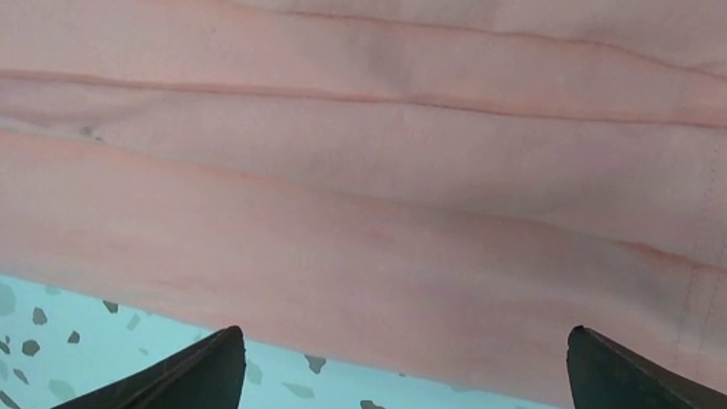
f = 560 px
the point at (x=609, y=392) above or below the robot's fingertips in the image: Below.
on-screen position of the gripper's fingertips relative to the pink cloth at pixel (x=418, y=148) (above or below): Below.
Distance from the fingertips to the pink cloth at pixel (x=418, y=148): 7 centimetres.
